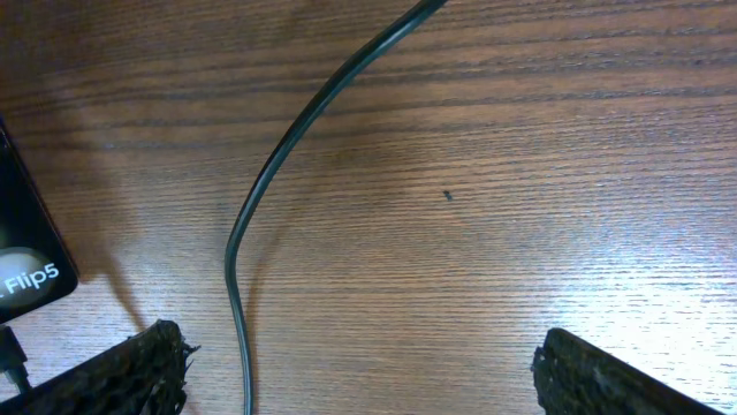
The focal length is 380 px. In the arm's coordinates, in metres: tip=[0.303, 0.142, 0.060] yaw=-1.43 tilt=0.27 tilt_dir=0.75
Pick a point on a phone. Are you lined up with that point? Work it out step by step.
Phone: pixel (37, 265)
Where the gripper would land: (391, 253)
Offset right in the image ≈ -0.169 m
Offset up in the image ≈ -0.011 m
Image right, in the arm's axes = (cos(yaw), sin(yaw)) = (cos(-1.43), sin(-1.43)) = (0.140, -0.990)
Image up, in the arm's axes = (-sin(yaw), cos(yaw)) = (0.990, 0.140)
Move = offset right × image right + offset up × image up = -0.169 × (0.140, -0.990) + (-0.011) × (0.990, 0.140) = (-0.035, 0.166) m
Target = tip + move = (0.303, 0.142) + (-0.035, 0.166) = (0.268, 0.308) m
Distance to move = √((-0.035)² + 0.166²) = 0.170 m
Lined up (within 0.02 m)? 0.170 ≥ 0.02, so no
